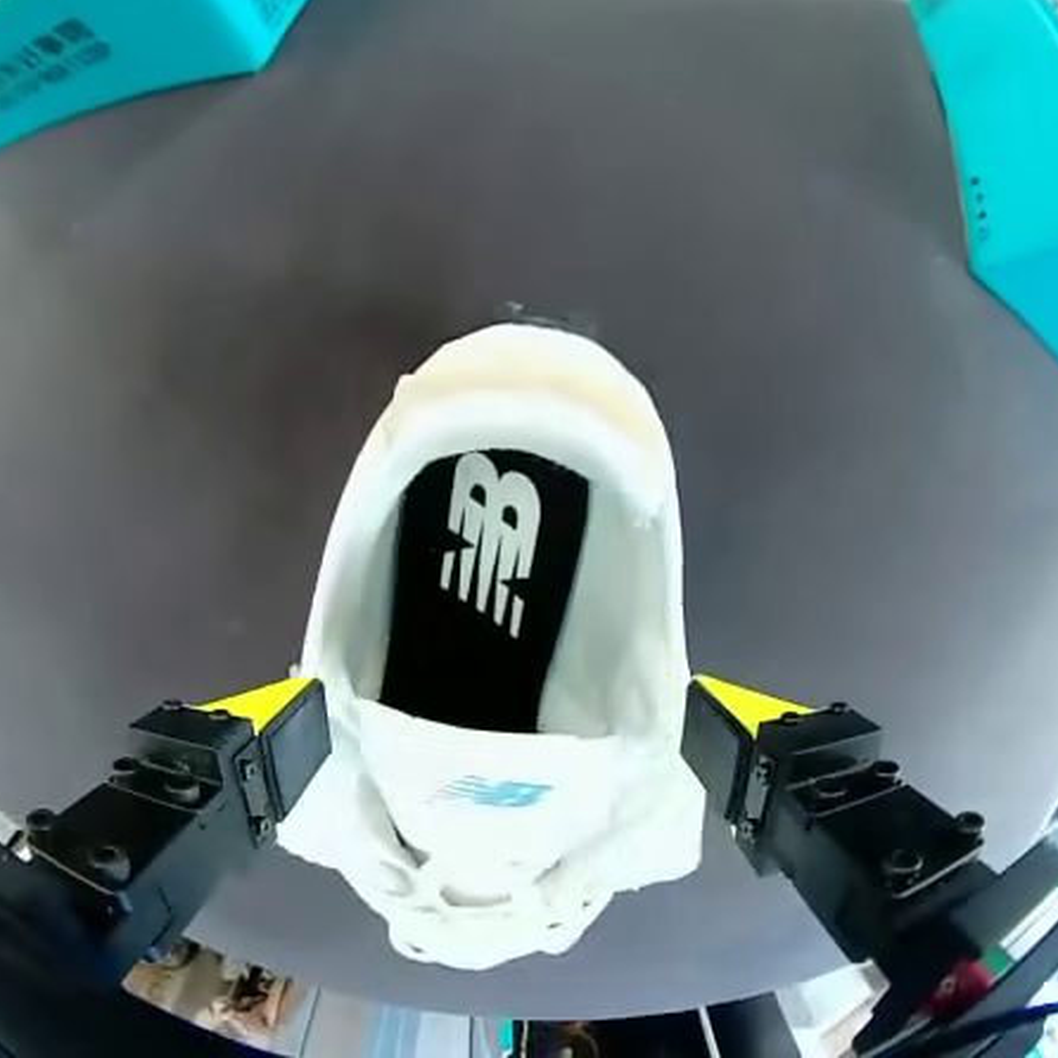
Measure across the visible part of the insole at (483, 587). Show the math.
Real size ≈ 5.7 cm
Opposite edges: (396, 570), (568, 604)
Apparent size = √((568 − 396)² + (604 − 570)²) = 175 px
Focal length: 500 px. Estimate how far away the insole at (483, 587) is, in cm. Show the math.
Depth = focal length × real size ÷ apparent size = 500 × 5.7 ÷ 175 = 16.3 cm
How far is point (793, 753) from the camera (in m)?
0.06
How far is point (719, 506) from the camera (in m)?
0.20
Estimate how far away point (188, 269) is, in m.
0.18
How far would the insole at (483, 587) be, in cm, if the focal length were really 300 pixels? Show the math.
Depth = focal length × real size ÷ apparent size = 300 × 5.7 ÷ 175 = 9.8 cm
